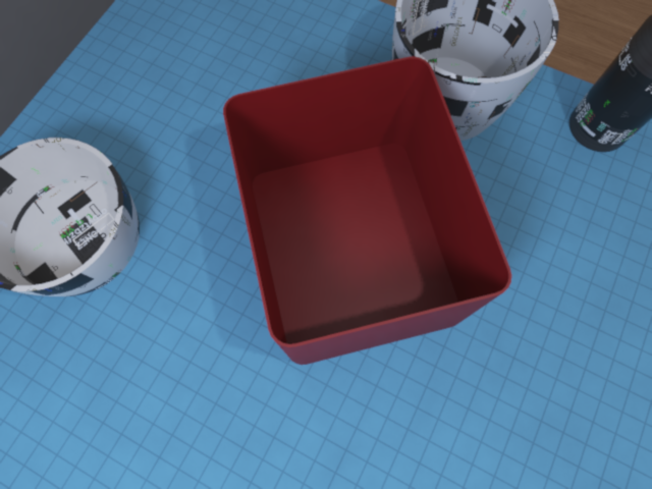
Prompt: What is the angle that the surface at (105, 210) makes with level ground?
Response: 0°

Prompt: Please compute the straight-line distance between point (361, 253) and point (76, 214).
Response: 27.0 cm

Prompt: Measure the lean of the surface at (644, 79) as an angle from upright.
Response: 0°

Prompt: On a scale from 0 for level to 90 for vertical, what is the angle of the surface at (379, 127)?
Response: 90°

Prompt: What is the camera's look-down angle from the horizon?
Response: 71°

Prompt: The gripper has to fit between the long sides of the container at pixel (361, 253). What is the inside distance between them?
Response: 15.5 cm

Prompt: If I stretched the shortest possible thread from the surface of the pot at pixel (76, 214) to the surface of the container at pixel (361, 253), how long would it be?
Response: 10.0 cm

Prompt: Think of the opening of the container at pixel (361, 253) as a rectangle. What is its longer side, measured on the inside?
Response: 18.5 cm

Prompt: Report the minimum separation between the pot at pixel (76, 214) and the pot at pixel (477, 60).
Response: 25.6 cm

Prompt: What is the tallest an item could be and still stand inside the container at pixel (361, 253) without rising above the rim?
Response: 12.2 cm

